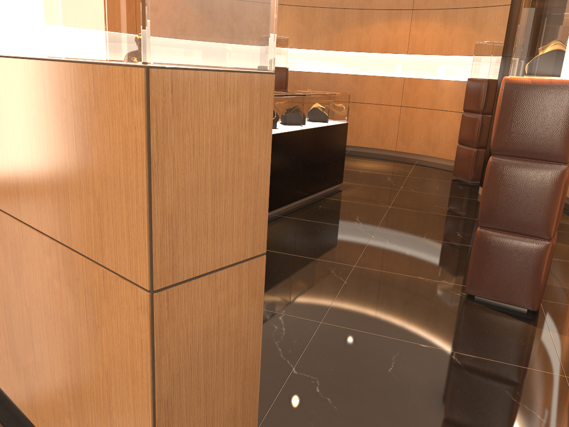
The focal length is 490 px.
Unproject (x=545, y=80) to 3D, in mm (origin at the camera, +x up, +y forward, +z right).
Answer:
(784, 2914, 1546)

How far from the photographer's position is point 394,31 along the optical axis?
350 inches

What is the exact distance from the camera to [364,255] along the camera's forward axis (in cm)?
415

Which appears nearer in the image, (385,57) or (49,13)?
(49,13)

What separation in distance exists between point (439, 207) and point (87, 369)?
5.05 meters

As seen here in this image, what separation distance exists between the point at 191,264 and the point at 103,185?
292 mm

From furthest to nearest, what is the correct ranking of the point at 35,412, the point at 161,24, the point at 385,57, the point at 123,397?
the point at 385,57
the point at 35,412
the point at 123,397
the point at 161,24

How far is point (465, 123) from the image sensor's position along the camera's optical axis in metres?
7.32

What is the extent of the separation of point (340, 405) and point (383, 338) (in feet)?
2.28

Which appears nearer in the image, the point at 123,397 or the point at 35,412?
the point at 123,397

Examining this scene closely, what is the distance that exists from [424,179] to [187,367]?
21.6 feet

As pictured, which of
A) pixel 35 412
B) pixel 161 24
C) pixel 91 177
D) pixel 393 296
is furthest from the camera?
pixel 393 296

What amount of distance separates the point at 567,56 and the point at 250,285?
8.25 feet

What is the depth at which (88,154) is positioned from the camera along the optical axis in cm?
125

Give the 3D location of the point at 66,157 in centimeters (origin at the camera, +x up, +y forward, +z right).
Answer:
(15, 133, -59)

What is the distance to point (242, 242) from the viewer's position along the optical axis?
1.37 metres

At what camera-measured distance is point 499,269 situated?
3267 mm

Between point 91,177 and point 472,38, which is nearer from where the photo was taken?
point 91,177

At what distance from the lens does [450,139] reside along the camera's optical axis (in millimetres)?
8612

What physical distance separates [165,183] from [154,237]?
0.13m

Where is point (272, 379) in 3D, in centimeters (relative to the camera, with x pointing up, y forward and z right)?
(-81, 242, -6)

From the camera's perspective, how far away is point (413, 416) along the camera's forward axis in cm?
222

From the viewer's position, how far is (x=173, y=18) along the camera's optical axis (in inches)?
41.4
